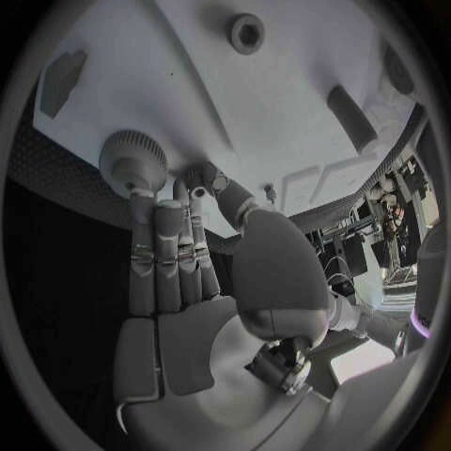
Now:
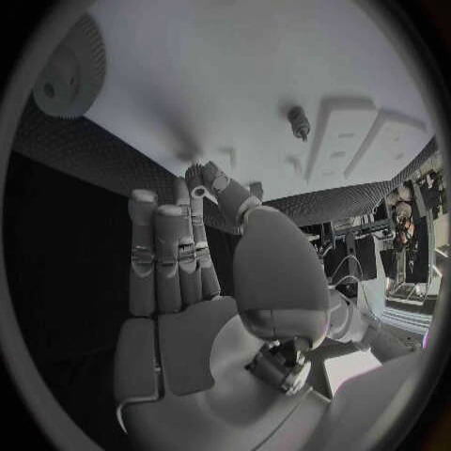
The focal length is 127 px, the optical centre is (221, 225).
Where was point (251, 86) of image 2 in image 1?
[243, 181]
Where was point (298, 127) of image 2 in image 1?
[269, 196]
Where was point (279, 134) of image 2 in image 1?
[260, 195]
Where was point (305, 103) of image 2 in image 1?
[274, 180]
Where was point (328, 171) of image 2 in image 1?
[297, 204]
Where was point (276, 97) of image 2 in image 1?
[257, 182]
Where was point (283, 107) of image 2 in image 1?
[261, 185]
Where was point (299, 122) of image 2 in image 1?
[270, 193]
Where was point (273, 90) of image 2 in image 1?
[255, 180]
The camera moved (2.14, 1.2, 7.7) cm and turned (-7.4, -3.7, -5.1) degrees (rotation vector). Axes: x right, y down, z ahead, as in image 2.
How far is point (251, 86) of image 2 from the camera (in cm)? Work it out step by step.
In image 1: (243, 181)
Lens distortion: too large to triangulate
Depth by eye ≈ 6.0 cm
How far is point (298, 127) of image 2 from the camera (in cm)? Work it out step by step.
In image 1: (269, 196)
Lens distortion: too large to triangulate
Depth by eye ≈ 6.9 cm
